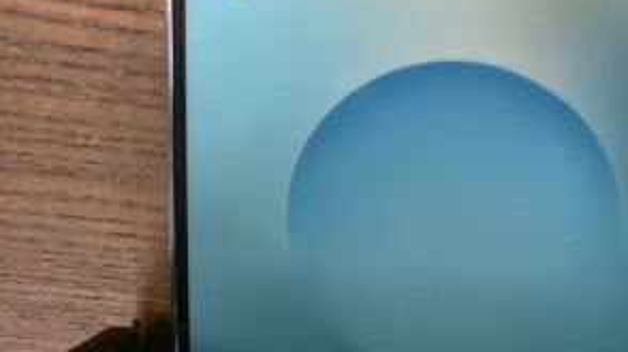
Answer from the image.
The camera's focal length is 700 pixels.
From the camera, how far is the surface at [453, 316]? 8.9 cm
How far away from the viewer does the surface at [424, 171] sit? 8.4 cm
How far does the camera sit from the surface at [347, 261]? 8.9 cm
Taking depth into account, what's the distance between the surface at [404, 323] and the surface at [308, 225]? 1.8 cm
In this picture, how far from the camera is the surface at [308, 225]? 8.9 cm
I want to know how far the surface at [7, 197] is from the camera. 10.3 cm
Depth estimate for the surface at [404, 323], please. 9.0 cm
